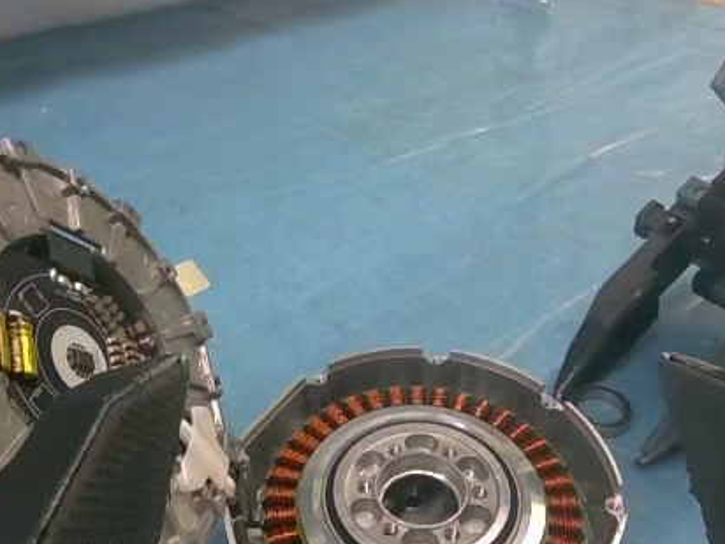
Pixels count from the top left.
Q: How far is the point at (607, 18) from me, looking through this camera?
A: about 63.0 centimeters
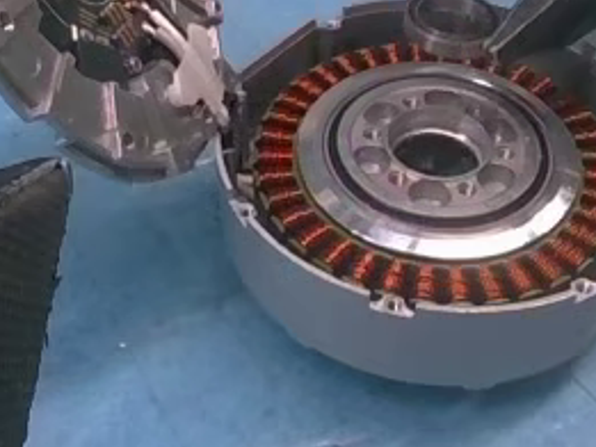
Q: How far is the point at (457, 206) from me, looking through this camera?
A: about 18.3 centimeters
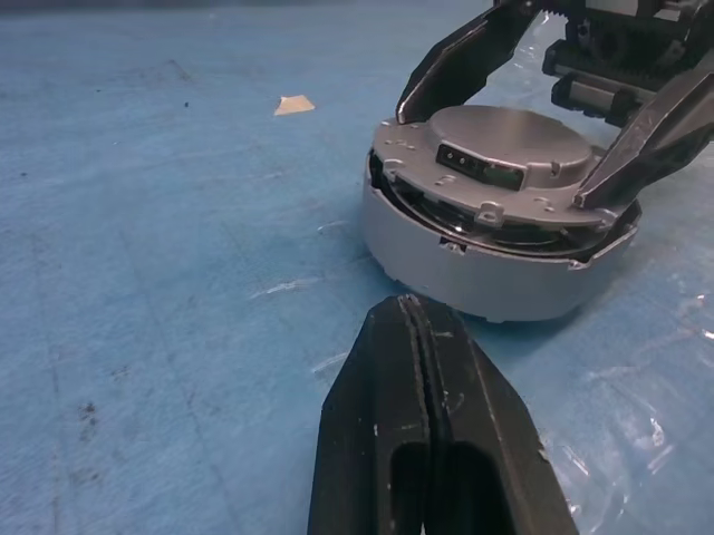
Q: How far is the point at (493, 237) from me, looking through this camera?
A: about 12.6 centimeters
